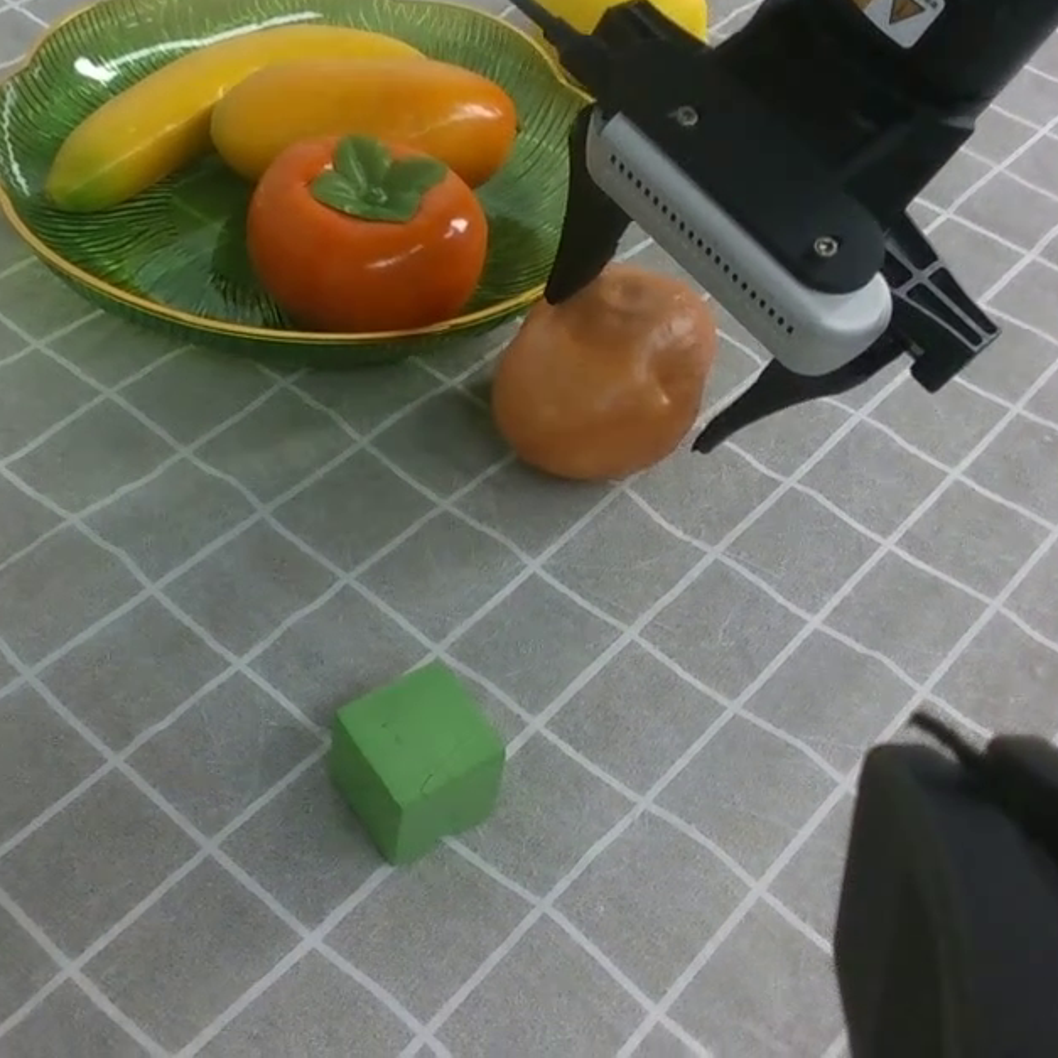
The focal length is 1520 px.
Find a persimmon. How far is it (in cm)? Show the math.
Location: (365, 216)
Edge pixels: (247, 234), (486, 234)
Apparent size = 486 - 247 = 239 px
True size ≈ 8.4 cm
Distance from the camera = focal length × true size / apparent size = 1520 × 8.4 / 239 = 53.4 cm
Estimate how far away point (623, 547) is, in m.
0.506
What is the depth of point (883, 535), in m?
0.512
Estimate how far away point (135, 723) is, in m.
0.448
